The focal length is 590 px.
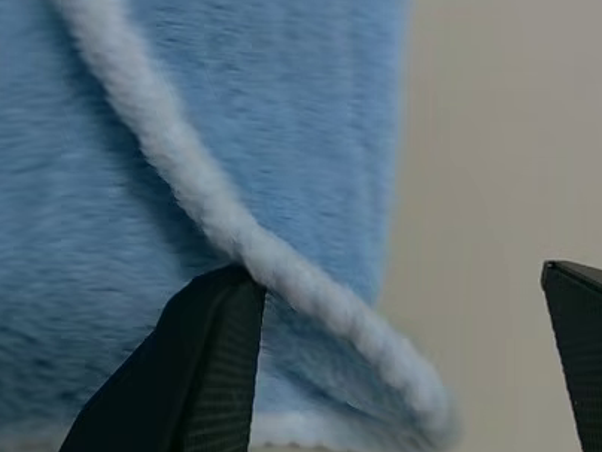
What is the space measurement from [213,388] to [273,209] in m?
0.040

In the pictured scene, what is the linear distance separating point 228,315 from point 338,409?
44 mm

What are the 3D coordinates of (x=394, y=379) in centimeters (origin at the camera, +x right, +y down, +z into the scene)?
(1.7, 2.7, 10.5)

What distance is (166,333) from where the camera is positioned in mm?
73

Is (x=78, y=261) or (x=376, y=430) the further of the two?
(x=376, y=430)

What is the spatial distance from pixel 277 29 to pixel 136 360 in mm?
59

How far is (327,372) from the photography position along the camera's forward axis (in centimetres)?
10.5

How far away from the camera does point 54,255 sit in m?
0.080

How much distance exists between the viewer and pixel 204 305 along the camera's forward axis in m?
0.076

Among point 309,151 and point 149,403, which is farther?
point 309,151

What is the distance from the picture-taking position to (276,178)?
103 millimetres

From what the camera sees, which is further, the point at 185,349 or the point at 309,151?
the point at 309,151

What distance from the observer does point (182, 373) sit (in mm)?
67

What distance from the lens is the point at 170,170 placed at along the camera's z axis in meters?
0.085

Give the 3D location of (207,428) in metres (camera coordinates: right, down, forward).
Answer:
(-0.011, 0.023, 0.068)

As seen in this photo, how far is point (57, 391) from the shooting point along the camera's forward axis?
0.271ft

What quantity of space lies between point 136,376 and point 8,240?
1.07 inches

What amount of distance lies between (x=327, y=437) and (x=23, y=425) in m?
0.054

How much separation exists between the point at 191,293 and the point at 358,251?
0.044 meters

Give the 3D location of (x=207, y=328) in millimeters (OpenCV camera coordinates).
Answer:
(-11, 13, 73)

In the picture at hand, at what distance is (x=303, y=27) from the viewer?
0.334 ft
